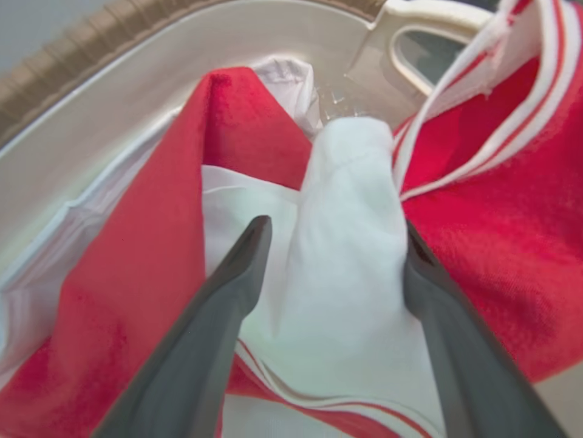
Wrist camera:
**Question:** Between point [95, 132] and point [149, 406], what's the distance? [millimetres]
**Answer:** Roughly 92 millimetres in a straight line.

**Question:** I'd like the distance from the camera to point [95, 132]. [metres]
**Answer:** 0.108 metres.

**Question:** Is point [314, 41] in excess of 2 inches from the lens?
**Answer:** yes

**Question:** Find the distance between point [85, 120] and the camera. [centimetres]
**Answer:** I'd say 10.2 centimetres.

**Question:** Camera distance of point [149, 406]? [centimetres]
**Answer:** Its depth is about 5.6 centimetres.

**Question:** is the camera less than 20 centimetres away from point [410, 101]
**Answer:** yes

